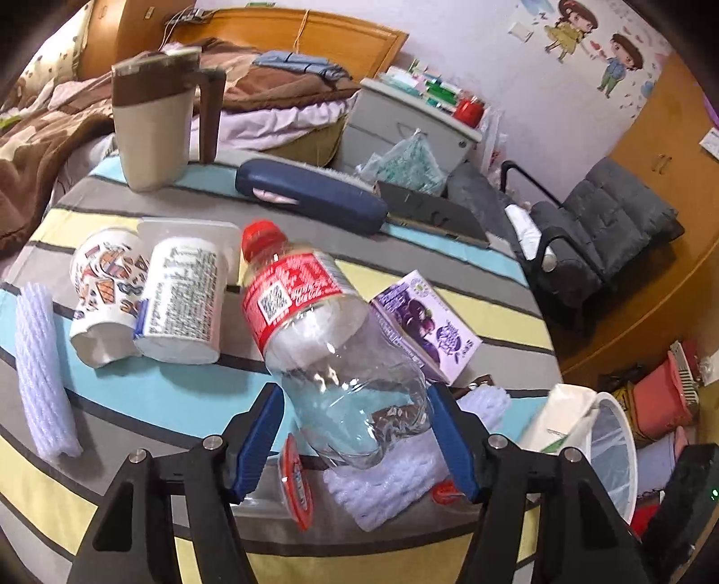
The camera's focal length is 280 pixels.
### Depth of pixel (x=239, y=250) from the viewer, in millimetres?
142 millimetres

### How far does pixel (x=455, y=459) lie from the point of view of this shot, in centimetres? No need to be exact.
8 centimetres

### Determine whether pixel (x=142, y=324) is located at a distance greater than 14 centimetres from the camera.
No

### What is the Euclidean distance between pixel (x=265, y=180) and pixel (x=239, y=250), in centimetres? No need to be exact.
11 centimetres

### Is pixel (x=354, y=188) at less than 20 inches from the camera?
Yes

